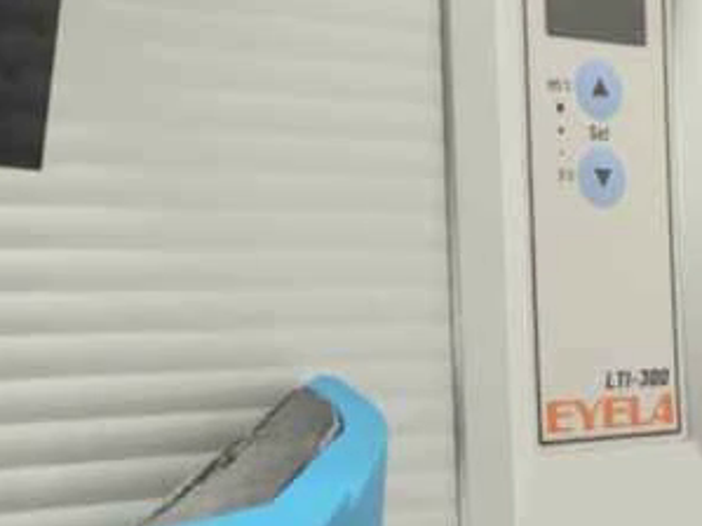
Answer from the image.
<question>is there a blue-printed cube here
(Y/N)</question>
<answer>N</answer>
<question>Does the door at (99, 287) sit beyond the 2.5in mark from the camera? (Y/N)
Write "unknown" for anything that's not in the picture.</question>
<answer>Y</answer>
